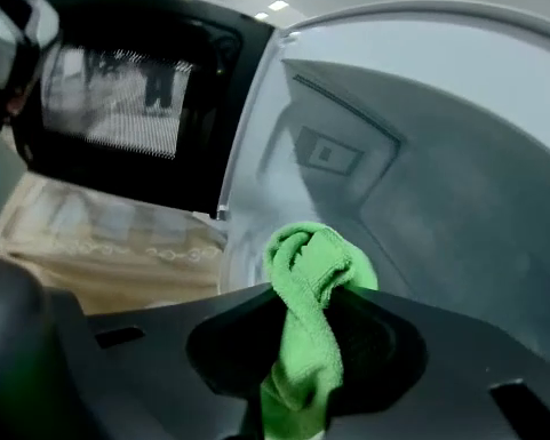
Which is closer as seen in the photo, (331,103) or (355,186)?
(331,103)

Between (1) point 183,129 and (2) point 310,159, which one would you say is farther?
(2) point 310,159

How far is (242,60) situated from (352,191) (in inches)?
10.73

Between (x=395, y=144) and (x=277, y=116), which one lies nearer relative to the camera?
(x=277, y=116)

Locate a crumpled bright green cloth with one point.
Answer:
(310, 276)

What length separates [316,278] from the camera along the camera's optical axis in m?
0.09

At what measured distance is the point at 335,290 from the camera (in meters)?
0.09

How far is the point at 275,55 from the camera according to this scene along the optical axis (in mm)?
118

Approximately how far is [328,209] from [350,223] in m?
0.05

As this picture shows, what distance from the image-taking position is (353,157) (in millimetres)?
257

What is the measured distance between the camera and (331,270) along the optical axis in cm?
9.1

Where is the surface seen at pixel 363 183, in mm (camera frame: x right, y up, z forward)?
(166, 68, 295)

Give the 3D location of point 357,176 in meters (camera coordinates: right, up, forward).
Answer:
(0.150, 0.079, 0.288)

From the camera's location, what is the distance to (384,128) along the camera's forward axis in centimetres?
19.9

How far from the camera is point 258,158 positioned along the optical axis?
19.4cm

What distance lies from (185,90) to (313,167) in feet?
0.63

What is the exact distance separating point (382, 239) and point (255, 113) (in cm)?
29.0

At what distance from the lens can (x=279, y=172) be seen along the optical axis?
0.23 metres
